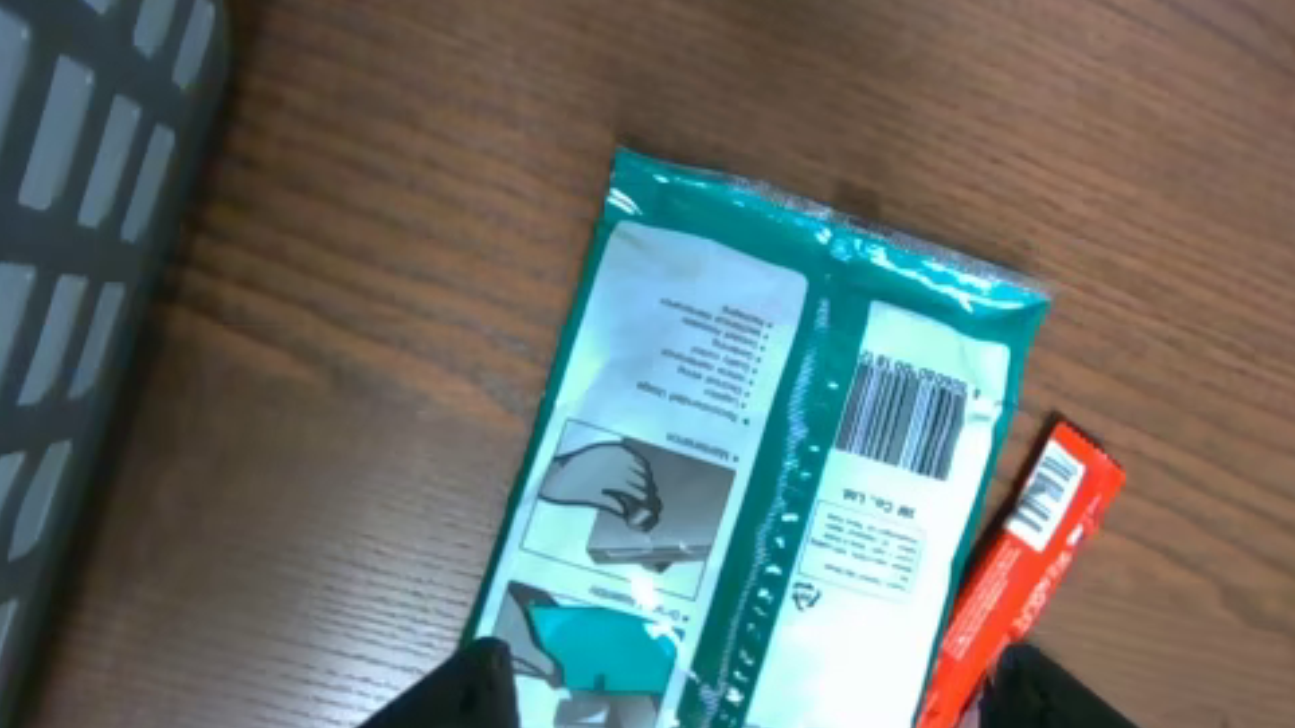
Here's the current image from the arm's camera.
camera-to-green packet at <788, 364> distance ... 10.1 inches
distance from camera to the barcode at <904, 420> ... 10.3 inches
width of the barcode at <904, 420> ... 1.4 inches
